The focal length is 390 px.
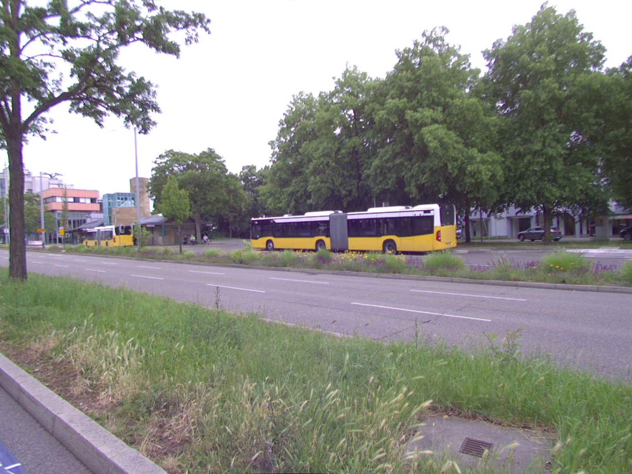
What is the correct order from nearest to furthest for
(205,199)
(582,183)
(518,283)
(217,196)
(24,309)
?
(24,309)
(518,283)
(582,183)
(217,196)
(205,199)

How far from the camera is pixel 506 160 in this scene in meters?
27.2

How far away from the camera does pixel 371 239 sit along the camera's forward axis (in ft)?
87.8

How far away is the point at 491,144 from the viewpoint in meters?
27.8

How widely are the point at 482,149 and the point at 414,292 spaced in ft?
63.9

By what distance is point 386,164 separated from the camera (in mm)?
28991

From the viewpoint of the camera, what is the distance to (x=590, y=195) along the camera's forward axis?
1077 inches

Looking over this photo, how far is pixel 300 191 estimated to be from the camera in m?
36.6

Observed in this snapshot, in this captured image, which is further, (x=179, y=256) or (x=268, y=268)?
(x=179, y=256)

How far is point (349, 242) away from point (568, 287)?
17013mm

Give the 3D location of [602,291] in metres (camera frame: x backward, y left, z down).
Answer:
(-11.13, -7.73, 1.44)

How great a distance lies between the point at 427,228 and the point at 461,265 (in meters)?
9.43

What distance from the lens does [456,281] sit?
539 inches

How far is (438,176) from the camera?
86.0 feet

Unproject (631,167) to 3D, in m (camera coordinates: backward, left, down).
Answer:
(-28.07, -21.40, -4.60)

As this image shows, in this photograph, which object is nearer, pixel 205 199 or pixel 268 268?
pixel 268 268

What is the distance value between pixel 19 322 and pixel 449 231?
2257 centimetres

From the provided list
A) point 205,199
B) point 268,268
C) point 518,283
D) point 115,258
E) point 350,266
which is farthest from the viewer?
point 205,199

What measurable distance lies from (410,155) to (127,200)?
5558 cm

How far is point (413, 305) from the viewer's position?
899cm

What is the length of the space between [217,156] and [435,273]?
44510 millimetres

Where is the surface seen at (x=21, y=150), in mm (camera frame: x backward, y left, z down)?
(-11006, 8597, -2462)

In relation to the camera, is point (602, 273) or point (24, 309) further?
point (602, 273)
